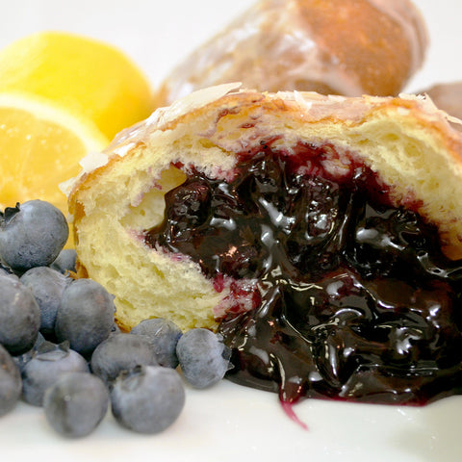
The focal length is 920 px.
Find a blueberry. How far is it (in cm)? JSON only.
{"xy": [85, 316], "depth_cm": 17.9}
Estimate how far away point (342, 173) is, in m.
0.196
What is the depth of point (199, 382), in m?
0.182
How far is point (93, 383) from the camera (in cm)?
16.2
